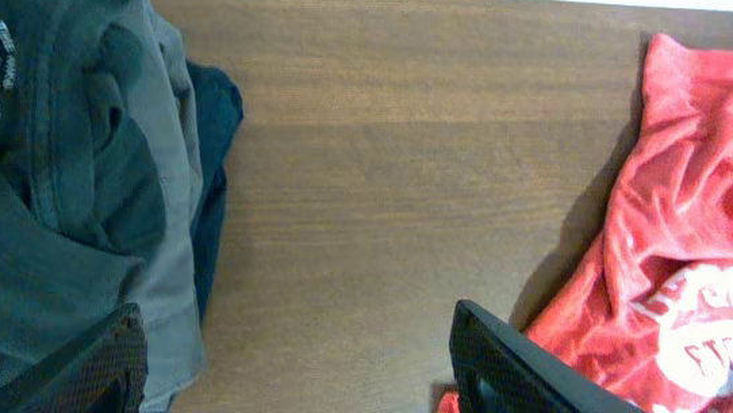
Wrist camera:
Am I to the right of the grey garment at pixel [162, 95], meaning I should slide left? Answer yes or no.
yes
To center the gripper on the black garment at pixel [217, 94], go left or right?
left
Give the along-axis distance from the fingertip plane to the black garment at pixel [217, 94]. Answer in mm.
246 mm
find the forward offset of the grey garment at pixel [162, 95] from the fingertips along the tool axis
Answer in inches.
7.4 in
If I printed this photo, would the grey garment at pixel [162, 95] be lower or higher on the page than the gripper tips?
higher
